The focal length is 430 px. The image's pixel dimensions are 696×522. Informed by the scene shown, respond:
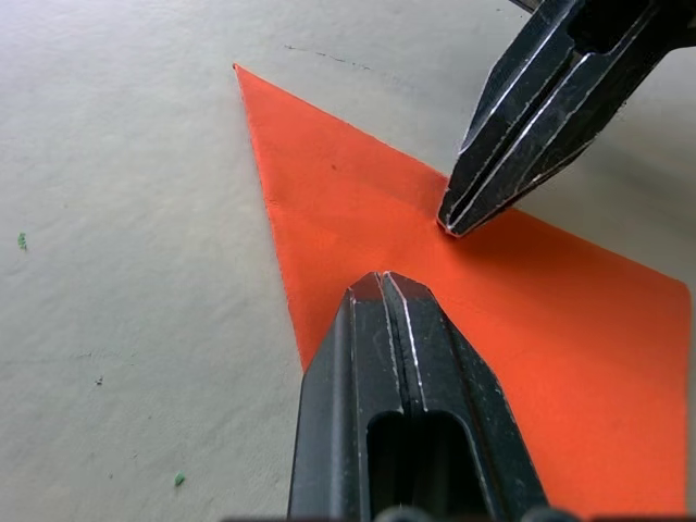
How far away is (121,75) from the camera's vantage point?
12.9cm

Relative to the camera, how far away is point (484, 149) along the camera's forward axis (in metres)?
0.108

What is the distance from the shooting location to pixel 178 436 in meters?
0.082

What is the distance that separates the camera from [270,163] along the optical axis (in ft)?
0.386

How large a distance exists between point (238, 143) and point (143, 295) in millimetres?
50

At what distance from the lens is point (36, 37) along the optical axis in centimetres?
13.2

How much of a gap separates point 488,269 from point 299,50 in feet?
0.323

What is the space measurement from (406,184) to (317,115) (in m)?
0.036

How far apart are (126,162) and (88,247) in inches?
1.04

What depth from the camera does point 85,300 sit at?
93 mm

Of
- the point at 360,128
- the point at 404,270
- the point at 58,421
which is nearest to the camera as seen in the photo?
the point at 58,421

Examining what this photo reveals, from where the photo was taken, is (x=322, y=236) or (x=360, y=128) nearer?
(x=322, y=236)

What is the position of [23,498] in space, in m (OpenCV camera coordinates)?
(-0.056, 0.042, 0.074)

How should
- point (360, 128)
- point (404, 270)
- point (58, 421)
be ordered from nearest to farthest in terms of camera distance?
point (58, 421), point (404, 270), point (360, 128)

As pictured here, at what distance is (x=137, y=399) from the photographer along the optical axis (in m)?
0.084

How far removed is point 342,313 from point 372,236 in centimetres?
3.5

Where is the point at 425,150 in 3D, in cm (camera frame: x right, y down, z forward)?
(2.4, -3.3, 13.1)

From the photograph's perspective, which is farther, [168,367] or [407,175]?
[407,175]

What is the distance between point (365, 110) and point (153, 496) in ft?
0.380

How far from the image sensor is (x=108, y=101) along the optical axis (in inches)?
4.82

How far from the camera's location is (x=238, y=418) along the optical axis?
0.281 feet

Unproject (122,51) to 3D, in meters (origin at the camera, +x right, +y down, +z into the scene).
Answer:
(-0.071, -0.065, 0.134)
